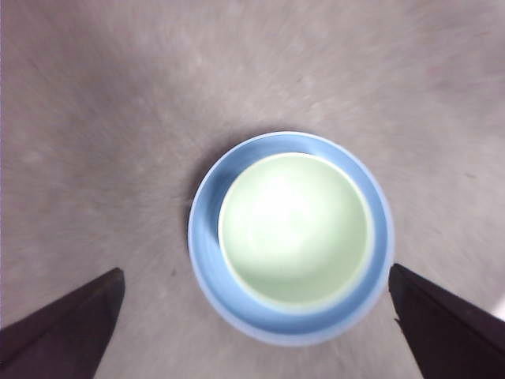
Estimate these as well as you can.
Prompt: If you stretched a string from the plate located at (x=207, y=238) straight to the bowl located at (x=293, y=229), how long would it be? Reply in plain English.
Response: The distance separating the plate located at (x=207, y=238) and the bowl located at (x=293, y=229) is roughly 3.4 in.

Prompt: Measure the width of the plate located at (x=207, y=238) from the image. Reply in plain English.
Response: The width across the plate located at (x=207, y=238) works out to 7.9 in.

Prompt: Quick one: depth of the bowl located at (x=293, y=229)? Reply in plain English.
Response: In this image, the depth of the bowl located at (x=293, y=229) is roughly 14.2 in.

